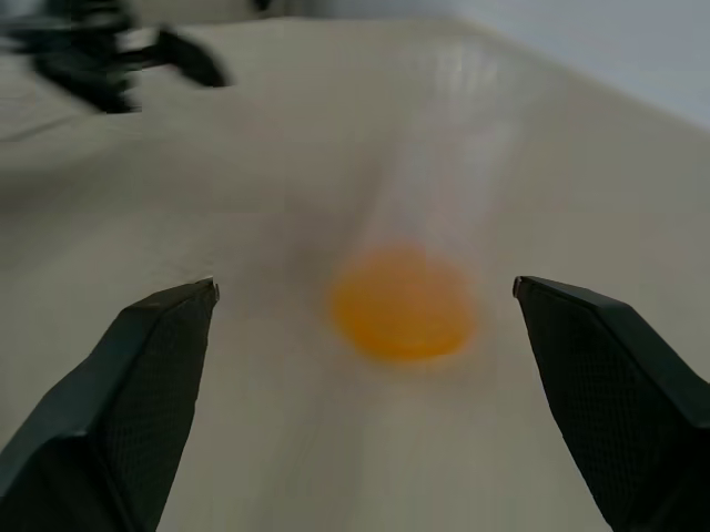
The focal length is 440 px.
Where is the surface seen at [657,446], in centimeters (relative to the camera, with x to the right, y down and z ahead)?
(4.3, 2.5, 6.0)

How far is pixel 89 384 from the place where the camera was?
60 millimetres

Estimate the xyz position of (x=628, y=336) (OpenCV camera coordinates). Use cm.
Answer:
(4.4, 1.1, 6.8)

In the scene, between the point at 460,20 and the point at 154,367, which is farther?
the point at 460,20

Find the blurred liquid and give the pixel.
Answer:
(401,300)

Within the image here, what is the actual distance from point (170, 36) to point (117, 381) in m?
0.301

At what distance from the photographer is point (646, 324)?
0.231ft

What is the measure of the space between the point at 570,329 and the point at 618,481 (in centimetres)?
2.5

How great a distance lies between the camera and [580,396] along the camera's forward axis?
0.248ft

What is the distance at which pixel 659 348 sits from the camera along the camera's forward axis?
6.6 cm

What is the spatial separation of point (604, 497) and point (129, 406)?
7.5cm

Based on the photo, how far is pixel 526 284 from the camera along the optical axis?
10.1cm

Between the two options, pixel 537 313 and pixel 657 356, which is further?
pixel 537 313

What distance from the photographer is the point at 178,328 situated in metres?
0.078

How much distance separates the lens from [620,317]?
0.071 m

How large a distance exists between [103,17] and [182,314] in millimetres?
265

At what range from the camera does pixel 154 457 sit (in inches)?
2.67

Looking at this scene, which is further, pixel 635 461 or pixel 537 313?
pixel 537 313
